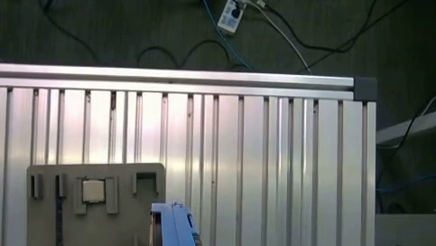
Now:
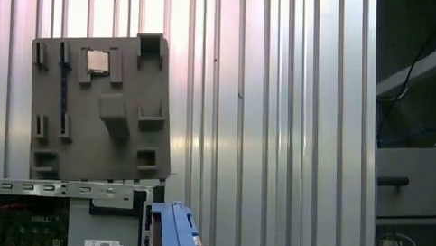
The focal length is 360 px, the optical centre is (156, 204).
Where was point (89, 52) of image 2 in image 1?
[85, 182]
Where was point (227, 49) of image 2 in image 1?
[225, 173]
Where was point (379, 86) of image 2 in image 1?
[379, 134]
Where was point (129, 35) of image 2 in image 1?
[125, 160]
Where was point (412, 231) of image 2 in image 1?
out of view
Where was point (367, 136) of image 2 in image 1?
out of view
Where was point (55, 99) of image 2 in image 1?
[50, 230]
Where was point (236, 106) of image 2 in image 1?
[234, 232]
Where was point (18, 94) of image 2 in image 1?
[13, 223]
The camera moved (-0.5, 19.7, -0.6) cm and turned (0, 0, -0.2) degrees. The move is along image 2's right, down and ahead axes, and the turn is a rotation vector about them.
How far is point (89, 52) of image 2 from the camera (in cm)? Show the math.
Match in image 1: (85, 182)
Lens distortion: small
Corrected for the turn = (85, 182) rotated by (0, 0, 0.2) degrees = (85, 182)
Disparity in y = 182 - 52 = 130 px
Pixels from centre = 182 - 204 = -22 px
Depth = (focal length * move down - pixels from centre * move ahead) / disparity = (360 * 19.7 - (-22) * (-0.6)) / 130 = (7092 - 13.2) / 130 = 7078.8 / 130 = 54.5 cm
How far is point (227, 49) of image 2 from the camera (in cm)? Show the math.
Match in image 1: (225, 173)
Lens distortion: small
Corrected for the turn = (225, 173) rotated by (0, 0, 0.2) degrees = (225, 173)
Disparity in y = 173 - 49 = 124 px
Pixels from centre = 173 - 204 = -31 px
Depth = (focal length * move down - pixels from centre * move ahead) / disparity = (360 * 19.7 - (-31) * (-0.6)) / 124 = (7092 - 18.6) / 124 = 7073.4 / 124 = 57.0 cm
